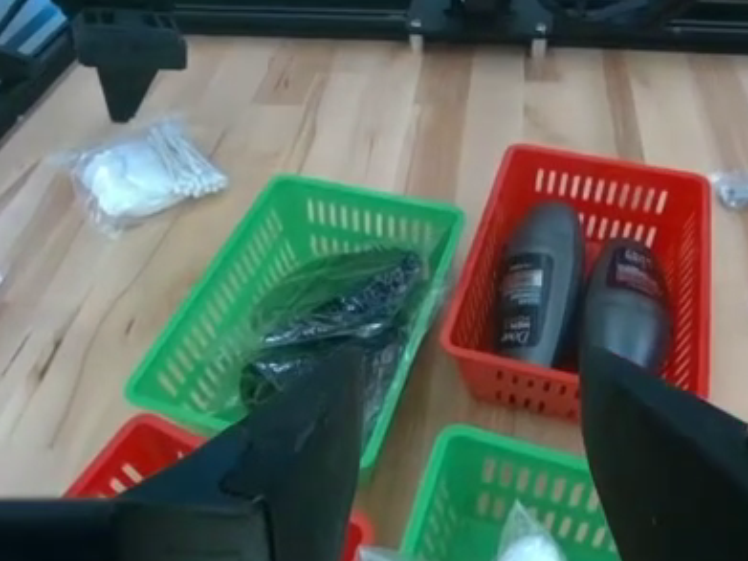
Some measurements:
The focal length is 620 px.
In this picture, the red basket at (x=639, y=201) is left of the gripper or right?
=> right
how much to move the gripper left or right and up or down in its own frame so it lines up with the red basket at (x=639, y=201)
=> 11.4 cm to the right, 3.2 cm down
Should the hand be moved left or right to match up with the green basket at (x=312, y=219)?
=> left
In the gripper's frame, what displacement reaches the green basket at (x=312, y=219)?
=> 7.6 cm to the left, 4.2 cm down, 25.2 cm forward
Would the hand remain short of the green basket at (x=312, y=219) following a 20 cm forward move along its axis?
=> yes
